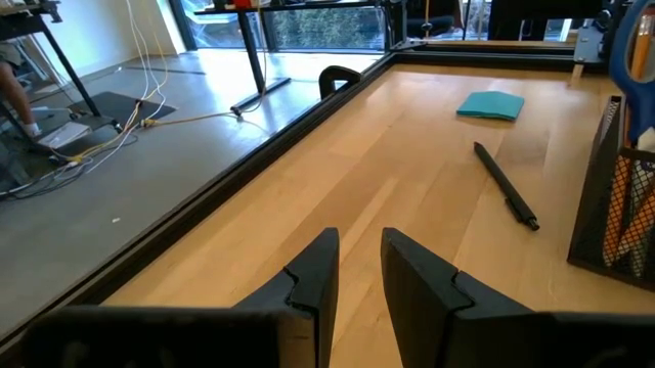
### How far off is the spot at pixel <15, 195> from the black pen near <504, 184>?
291.1 cm

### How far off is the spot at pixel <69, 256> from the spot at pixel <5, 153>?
140.9 cm

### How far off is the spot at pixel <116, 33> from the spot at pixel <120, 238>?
357.1 cm

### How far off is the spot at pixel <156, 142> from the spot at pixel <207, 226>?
256.2 cm

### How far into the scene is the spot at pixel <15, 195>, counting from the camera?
217.0 cm

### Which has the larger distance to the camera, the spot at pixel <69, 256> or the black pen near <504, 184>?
The spot at pixel <69, 256>

